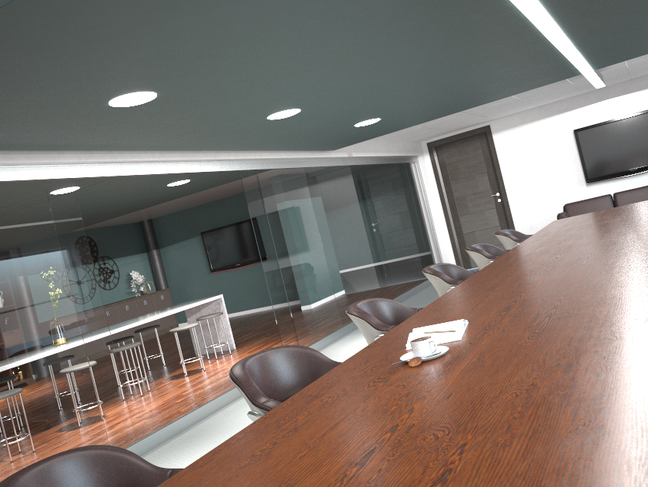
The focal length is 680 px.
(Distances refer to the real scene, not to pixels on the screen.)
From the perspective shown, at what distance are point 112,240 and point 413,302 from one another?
6579 millimetres

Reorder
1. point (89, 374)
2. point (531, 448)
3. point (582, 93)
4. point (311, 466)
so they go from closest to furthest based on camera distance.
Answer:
1. point (531, 448)
2. point (311, 466)
3. point (89, 374)
4. point (582, 93)

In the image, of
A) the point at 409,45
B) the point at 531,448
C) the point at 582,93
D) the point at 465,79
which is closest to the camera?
the point at 531,448

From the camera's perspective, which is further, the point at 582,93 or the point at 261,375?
the point at 582,93

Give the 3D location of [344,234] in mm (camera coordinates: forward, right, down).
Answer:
(7973, 238, -104)

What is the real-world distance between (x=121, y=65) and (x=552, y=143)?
8444 millimetres

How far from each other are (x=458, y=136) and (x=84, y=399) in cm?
792

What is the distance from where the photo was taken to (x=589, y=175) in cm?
989

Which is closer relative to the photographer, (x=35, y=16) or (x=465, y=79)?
(x=35, y=16)

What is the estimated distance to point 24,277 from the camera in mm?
3996

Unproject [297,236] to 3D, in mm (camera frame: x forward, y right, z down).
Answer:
(6978, -272, -75)

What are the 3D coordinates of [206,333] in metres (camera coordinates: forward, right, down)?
(8.63, -1.48, 1.13)

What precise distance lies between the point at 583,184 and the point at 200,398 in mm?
6761

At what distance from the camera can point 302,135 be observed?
6.13 m

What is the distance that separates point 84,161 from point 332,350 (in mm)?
3191

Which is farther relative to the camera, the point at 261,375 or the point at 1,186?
the point at 1,186

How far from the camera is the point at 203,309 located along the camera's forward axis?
8.60 meters

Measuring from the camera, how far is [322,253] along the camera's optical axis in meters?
7.38

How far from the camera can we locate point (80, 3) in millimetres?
2176

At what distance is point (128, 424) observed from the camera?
14.7ft

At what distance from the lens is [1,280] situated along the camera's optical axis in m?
3.86

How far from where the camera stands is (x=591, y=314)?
6.73 ft

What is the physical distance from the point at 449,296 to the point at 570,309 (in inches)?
40.3
